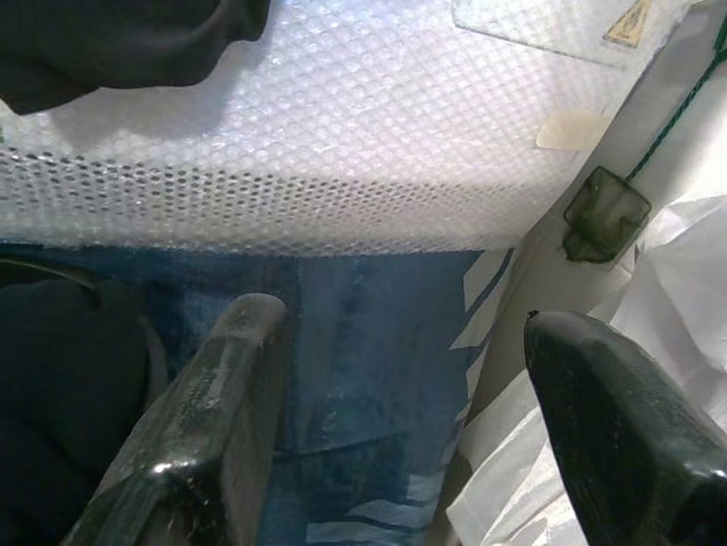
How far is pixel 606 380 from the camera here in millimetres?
69

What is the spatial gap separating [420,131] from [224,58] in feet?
0.455

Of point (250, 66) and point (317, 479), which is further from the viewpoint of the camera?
point (317, 479)

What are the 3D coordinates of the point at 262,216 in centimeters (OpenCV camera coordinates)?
(-7.2, -3.9, 32.3)

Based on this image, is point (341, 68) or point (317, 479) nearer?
point (341, 68)

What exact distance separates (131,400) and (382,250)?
0.777ft

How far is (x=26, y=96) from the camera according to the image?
0.185m

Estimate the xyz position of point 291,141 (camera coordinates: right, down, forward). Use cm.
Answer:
(-4.6, -8.2, 28.9)

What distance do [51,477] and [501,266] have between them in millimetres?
393

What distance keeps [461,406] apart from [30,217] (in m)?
0.435

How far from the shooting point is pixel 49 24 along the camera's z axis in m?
0.175

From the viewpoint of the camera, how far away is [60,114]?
0.235 m

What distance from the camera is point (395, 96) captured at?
293 millimetres

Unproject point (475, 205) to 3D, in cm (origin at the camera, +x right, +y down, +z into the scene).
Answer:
(9.7, -5.7, 39.5)

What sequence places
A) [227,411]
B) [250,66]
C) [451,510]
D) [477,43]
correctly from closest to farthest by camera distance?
[227,411]
[250,66]
[477,43]
[451,510]

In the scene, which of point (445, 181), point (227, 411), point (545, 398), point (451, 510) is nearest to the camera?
point (227, 411)

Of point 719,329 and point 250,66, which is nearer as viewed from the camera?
point 250,66

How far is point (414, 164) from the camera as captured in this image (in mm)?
334

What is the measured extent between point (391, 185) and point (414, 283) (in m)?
0.130

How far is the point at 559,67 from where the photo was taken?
328 millimetres

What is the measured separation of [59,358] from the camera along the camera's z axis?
203 millimetres

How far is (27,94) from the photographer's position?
0.606 ft

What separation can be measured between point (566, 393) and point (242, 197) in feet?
0.868
